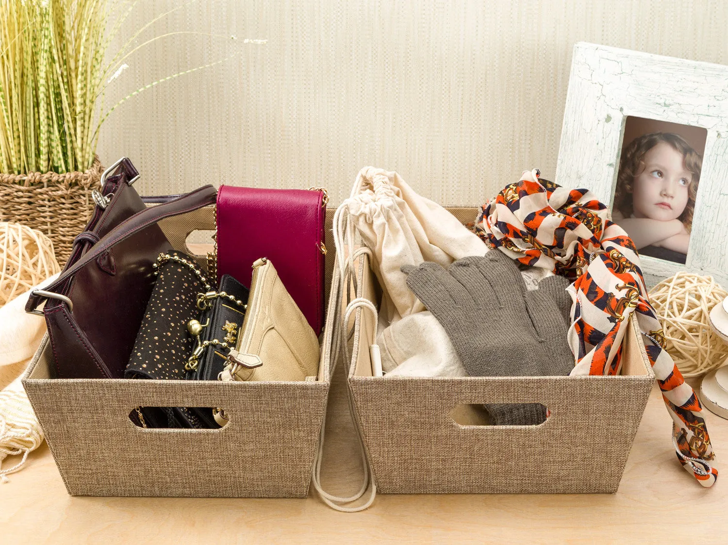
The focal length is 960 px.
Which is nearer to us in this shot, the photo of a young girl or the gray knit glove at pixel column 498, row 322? The gray knit glove
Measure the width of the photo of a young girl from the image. 0.089 metres
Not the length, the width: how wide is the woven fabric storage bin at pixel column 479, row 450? 0.233 metres
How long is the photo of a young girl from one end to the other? 0.137 metres
